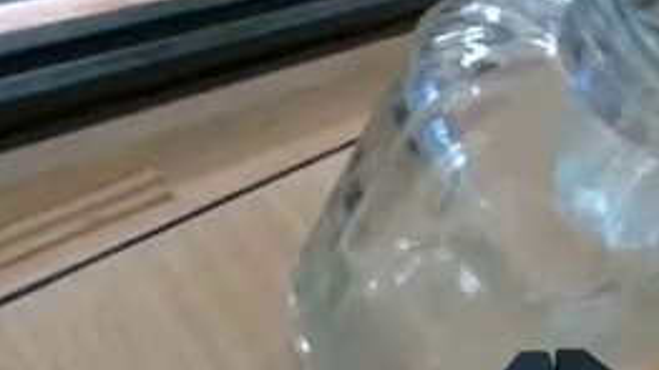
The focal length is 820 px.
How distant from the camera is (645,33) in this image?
10.3cm

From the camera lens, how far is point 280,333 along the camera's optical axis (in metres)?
0.164

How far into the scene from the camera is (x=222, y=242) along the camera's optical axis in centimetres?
17.2

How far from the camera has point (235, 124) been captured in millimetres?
246

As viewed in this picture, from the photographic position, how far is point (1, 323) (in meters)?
0.152

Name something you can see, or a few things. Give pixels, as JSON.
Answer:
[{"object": "clear vase", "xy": [431, 330]}]

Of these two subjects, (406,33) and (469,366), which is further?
(406,33)

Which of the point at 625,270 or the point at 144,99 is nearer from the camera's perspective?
the point at 625,270

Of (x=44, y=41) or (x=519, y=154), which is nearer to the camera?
(x=519, y=154)

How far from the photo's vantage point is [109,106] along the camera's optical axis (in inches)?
9.25

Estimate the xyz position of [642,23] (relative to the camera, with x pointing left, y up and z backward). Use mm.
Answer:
(-41, 21, -103)

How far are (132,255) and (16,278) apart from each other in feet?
0.176

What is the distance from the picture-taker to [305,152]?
0.811 ft

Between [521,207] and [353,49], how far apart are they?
166 millimetres

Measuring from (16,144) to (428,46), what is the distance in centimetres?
14.0

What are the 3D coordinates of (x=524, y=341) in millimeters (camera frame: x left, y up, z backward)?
(-31, -25, -124)

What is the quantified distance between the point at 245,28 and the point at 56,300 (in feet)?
0.383

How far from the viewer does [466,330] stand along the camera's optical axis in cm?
12.7
